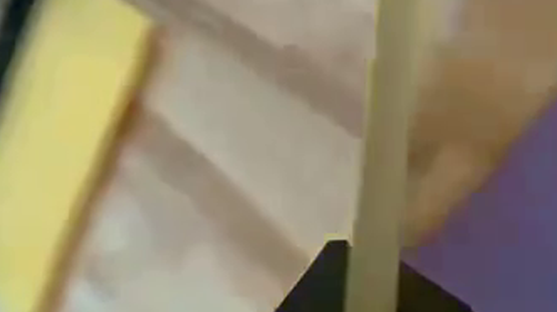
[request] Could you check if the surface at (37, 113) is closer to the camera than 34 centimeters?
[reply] no
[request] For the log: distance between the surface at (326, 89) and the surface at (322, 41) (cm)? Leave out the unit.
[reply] 2.9
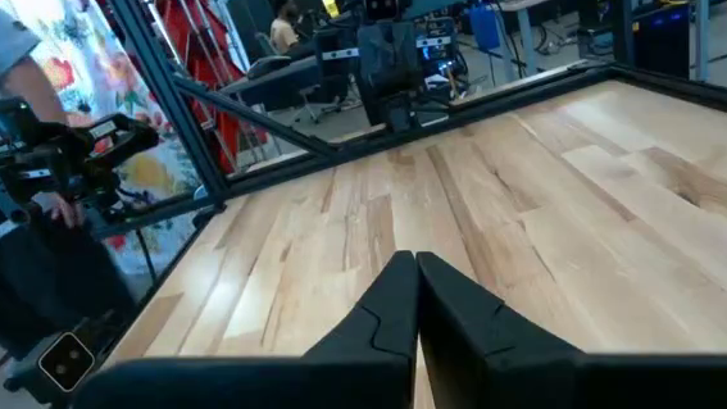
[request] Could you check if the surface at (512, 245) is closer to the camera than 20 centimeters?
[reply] no
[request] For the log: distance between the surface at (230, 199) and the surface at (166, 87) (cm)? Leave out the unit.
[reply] 21.6
